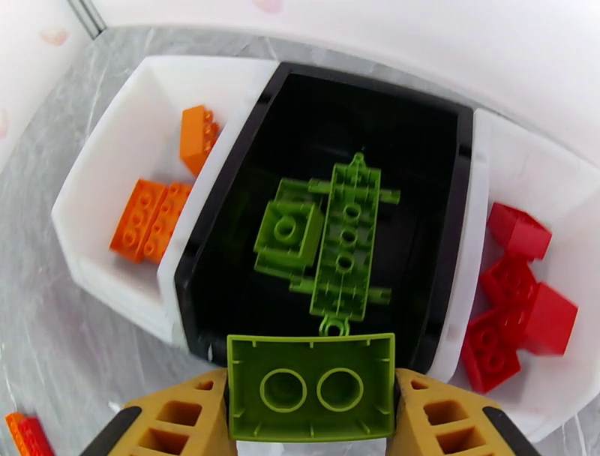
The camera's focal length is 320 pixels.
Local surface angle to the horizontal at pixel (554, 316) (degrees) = 0
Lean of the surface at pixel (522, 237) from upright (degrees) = 52
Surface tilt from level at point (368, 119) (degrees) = 82
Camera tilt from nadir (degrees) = 20
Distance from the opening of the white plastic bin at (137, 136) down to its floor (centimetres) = 7.6
